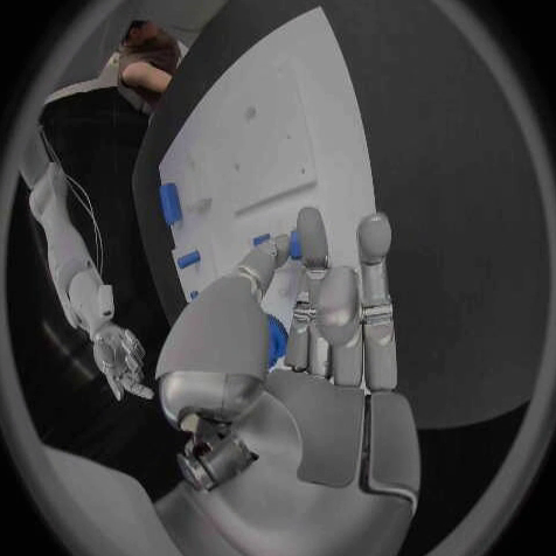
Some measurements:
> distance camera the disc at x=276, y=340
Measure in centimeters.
Estimated at 21 cm.
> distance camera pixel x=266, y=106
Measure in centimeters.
Estimated at 13 cm.
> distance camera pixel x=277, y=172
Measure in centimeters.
Estimated at 15 cm.
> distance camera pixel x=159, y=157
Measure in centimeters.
Estimated at 28 cm.
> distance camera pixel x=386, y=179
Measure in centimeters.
Estimated at 11 cm.
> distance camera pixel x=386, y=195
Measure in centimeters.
Estimated at 11 cm.
